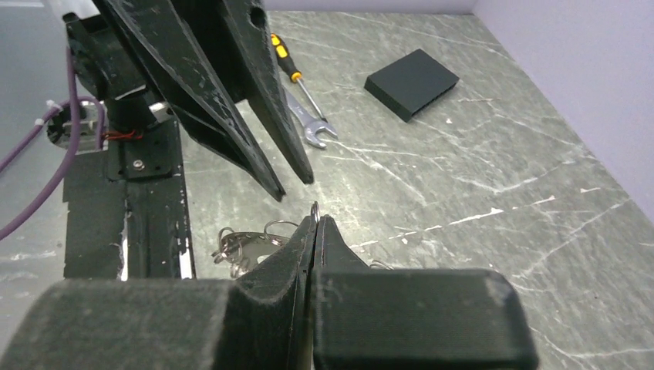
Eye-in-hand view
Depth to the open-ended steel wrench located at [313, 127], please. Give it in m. 0.502 metres
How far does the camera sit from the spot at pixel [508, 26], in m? 0.755 metres
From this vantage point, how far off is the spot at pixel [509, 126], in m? 0.611 metres
